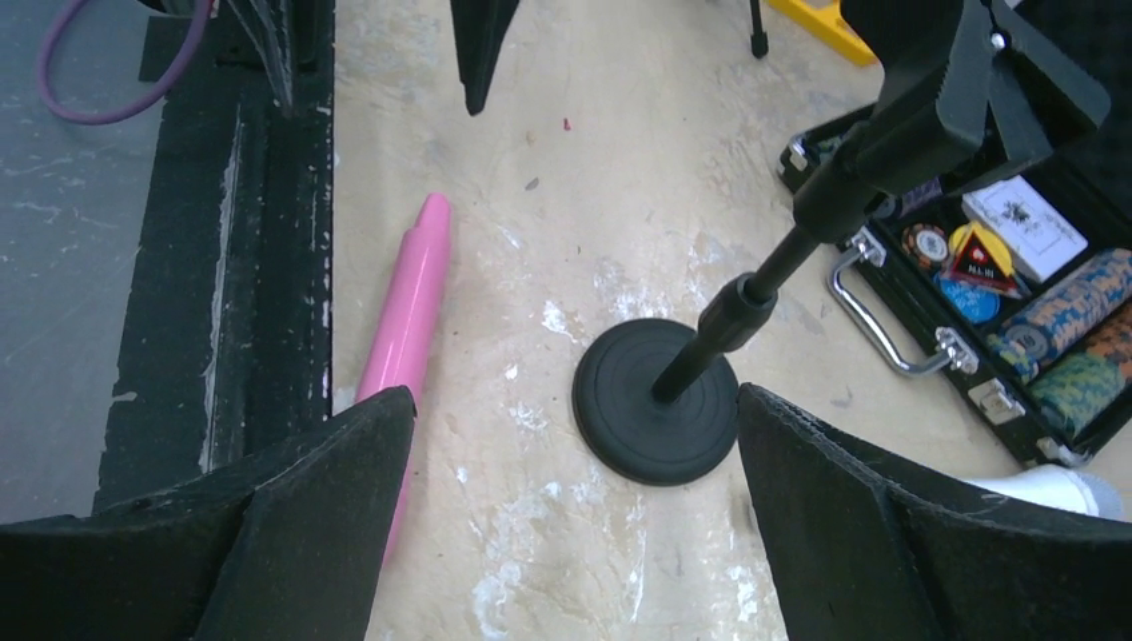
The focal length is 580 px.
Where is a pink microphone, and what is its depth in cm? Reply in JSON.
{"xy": [410, 310], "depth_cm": 34.0}
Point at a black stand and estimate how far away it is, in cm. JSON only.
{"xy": [960, 134], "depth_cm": 12.2}
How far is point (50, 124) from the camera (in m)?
0.376
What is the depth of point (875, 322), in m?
0.421
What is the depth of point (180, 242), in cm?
35.8
